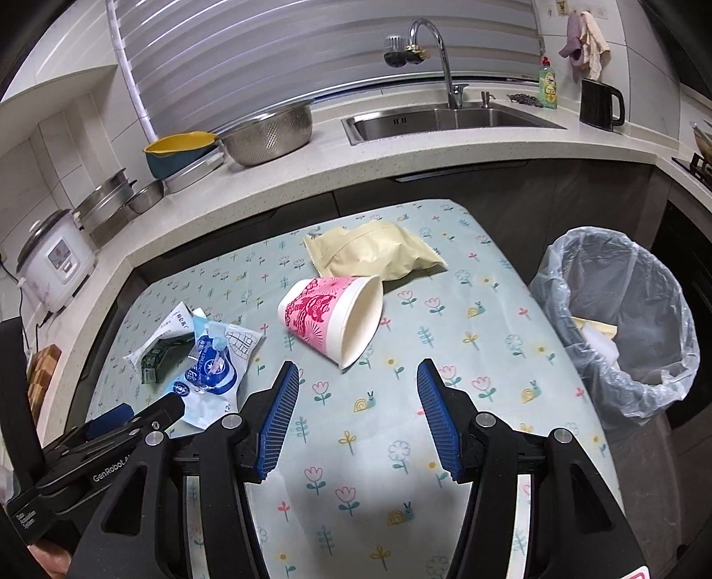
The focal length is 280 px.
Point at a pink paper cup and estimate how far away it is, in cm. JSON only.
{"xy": [334, 314], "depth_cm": 22.7}
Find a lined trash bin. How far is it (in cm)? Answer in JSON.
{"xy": [594, 274], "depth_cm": 30.6}
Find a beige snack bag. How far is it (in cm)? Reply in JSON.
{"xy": [384, 250], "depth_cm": 27.1}
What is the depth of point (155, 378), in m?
0.28
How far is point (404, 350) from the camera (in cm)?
24.0
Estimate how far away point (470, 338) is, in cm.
23.1
